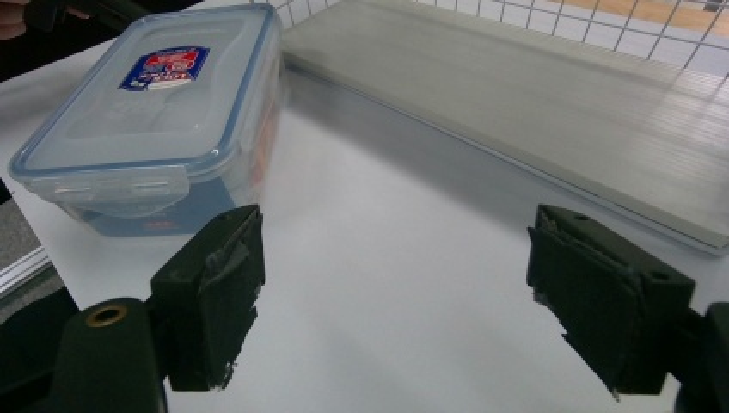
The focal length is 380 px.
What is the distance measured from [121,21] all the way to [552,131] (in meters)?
0.351

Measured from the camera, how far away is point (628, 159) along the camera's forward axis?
9.07 inches

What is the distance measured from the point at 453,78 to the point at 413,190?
0.112 meters

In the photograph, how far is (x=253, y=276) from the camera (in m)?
0.087

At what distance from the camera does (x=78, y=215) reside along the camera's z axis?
22.5cm

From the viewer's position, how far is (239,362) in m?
0.189

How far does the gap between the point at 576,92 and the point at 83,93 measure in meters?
0.340

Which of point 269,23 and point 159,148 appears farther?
point 269,23

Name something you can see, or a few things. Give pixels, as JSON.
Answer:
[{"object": "clear lidded box", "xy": [153, 110]}]

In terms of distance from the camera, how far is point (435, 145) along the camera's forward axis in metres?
0.277

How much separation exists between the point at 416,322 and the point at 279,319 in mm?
74

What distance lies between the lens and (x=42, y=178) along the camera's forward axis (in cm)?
19.3

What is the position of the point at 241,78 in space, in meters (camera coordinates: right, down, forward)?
(-0.076, -0.079, 0.231)

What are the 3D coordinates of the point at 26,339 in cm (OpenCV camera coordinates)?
(-29.2, 11.6, 32.2)

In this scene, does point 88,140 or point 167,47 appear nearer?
point 88,140

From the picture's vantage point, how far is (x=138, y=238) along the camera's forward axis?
0.808 ft

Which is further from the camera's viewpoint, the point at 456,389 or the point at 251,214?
the point at 456,389

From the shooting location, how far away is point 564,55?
30.7cm
